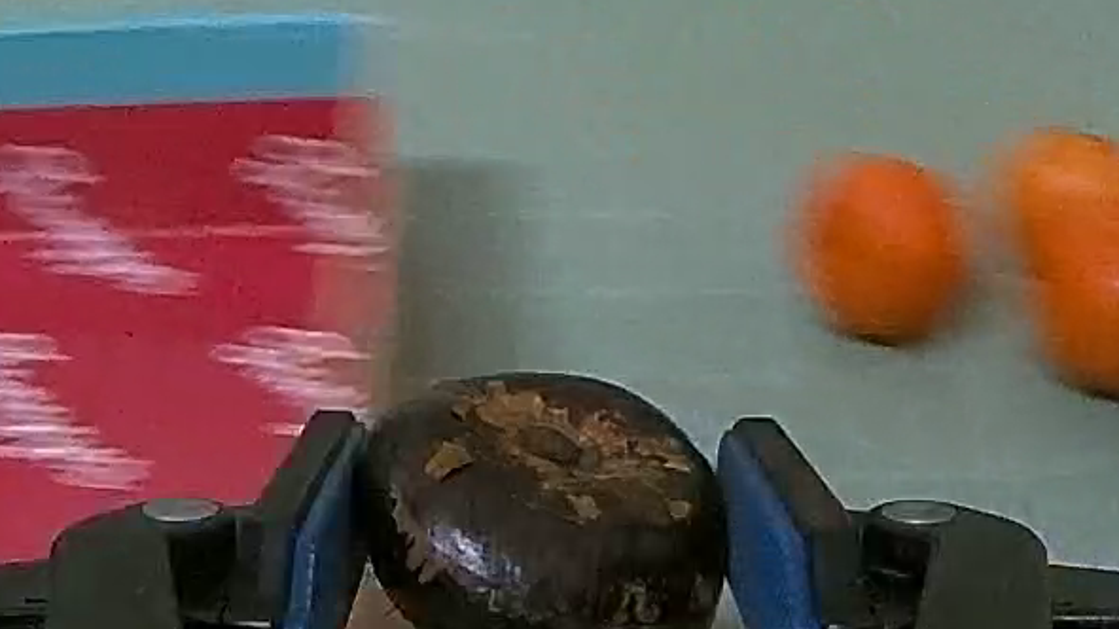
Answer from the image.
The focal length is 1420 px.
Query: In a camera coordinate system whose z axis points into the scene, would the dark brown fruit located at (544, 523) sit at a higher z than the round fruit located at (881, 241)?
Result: no
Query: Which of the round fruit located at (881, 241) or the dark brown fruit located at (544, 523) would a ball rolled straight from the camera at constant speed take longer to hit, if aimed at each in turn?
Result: the round fruit
